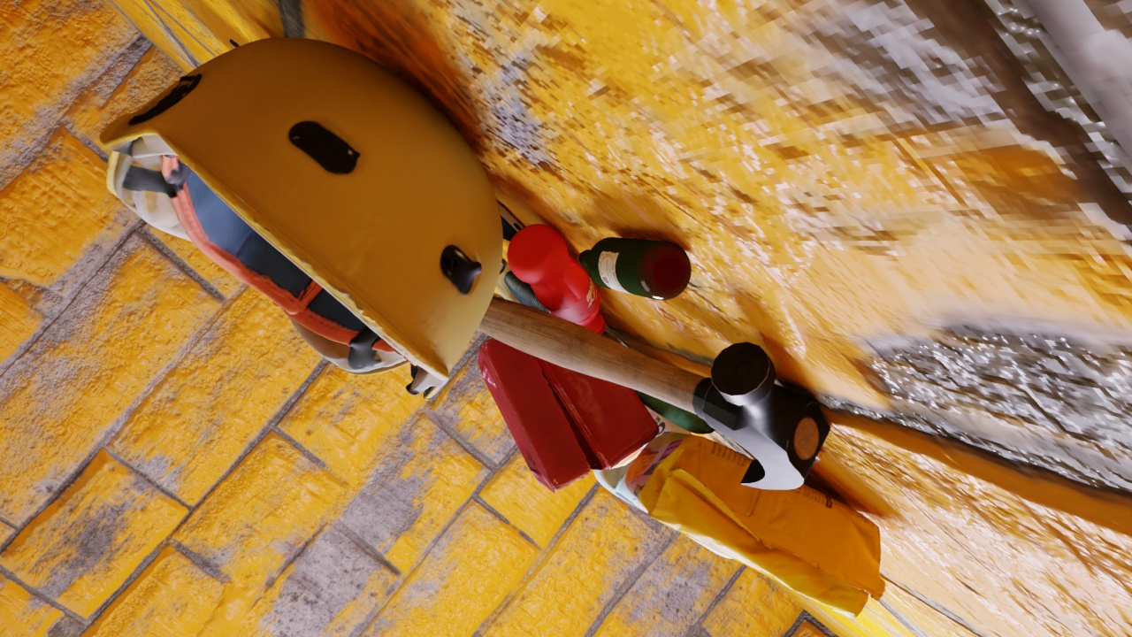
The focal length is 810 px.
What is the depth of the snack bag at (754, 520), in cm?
61.3
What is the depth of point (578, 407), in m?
0.602
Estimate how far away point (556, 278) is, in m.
0.508
